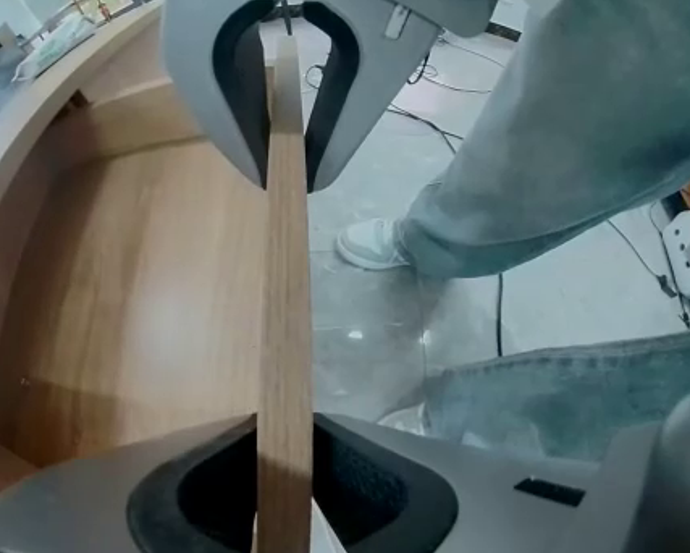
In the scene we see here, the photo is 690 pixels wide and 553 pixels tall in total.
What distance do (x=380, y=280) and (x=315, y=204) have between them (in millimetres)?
243

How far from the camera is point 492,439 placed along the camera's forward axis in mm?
266

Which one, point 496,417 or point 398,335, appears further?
point 398,335

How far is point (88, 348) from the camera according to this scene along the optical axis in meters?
0.10

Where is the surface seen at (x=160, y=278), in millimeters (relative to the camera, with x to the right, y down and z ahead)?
(-120, 0, 131)

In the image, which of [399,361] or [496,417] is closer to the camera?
[496,417]

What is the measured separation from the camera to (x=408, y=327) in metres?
0.50

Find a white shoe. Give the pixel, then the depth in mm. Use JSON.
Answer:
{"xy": [367, 243], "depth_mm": 518}

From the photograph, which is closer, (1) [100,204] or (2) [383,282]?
(1) [100,204]

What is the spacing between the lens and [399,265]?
1.786 feet

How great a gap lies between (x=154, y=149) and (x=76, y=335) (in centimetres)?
17.0

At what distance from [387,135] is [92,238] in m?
0.77

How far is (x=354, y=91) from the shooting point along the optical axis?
10.4 cm

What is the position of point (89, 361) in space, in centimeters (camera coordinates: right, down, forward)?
(-17.0, 5.7, 10.2)

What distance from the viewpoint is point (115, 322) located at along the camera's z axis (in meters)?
0.12

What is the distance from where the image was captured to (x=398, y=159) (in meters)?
0.66

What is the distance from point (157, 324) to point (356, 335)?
397mm

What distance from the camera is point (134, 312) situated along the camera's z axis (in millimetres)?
121
